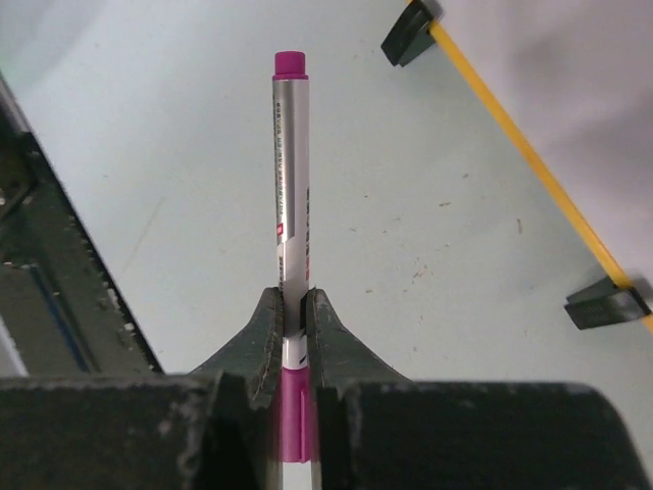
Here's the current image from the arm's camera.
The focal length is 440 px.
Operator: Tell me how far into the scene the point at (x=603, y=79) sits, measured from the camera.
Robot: about 16.2cm
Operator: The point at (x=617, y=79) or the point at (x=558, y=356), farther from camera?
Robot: the point at (x=558, y=356)
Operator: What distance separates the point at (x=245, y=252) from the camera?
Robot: about 27.4cm
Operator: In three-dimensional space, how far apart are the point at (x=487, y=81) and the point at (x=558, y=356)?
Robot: about 13.7cm
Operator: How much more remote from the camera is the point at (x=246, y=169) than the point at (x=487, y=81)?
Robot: about 7.4cm
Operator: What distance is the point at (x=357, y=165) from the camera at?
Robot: about 24.7cm
